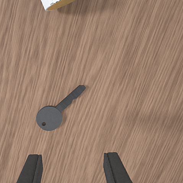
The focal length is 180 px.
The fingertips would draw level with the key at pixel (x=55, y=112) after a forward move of 6.6 cm.
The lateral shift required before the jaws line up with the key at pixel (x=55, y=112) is 1.5 cm left.
